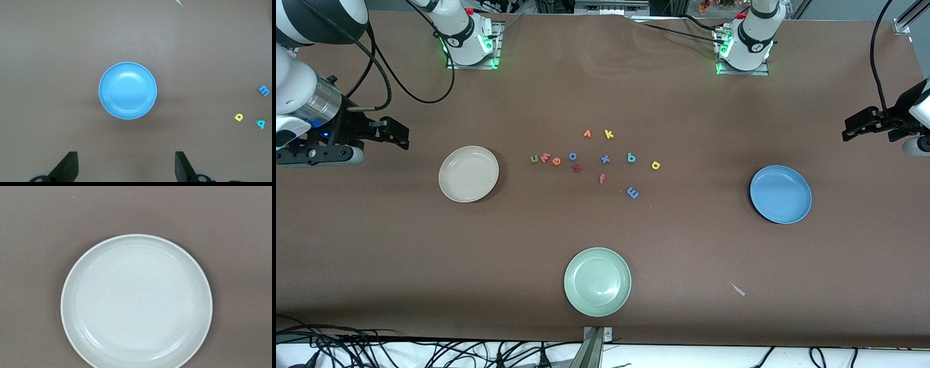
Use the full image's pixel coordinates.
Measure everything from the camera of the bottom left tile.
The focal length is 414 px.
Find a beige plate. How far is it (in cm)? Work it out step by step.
Position in the image: (137, 307)
Edges: (60, 307), (212, 307)
Span in pixels = 212 - 60 = 152 px
Real span: about 20.1 cm
Distance from the camera = focal length * real span / span in pixels = 414 * 20.1 / 152 = 54.7 cm
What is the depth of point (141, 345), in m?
0.573
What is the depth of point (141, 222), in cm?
54.9
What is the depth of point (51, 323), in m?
0.572
